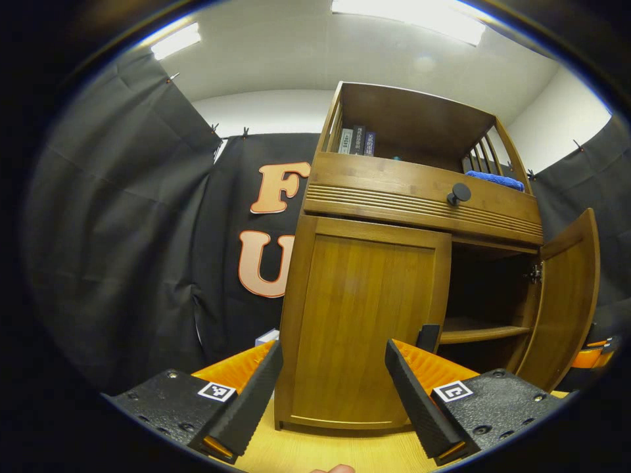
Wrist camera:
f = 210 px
> Which has the larger distance to the camera, the blue cloth located at (x=496, y=179) or the round dark knob located at (x=459, y=193)?
The blue cloth
> I want to know how far the surface at (x=380, y=266) is from the camera. Answer in mm.
Approx. 318 mm
> How distant is the round dark knob located at (x=459, y=193) from the dark vertical handle located at (x=428, y=336), in mm?
Approx. 281 mm
> Which is closest to the camera between the dark vertical handle located at (x=428, y=336) and the wooden shoe cabinet located at (x=377, y=197)?
The dark vertical handle
> How much greater is the camera distance to the surface at (x=185, y=209) than to the surface at (x=337, y=373), in mm?
Approx. 569 mm
> hey which is further back, the surface at (x=430, y=104) or the surface at (x=351, y=243)
The surface at (x=430, y=104)
> Need depth of the surface at (x=458, y=193) from the camera. Answer in mm.
Approx. 294 mm
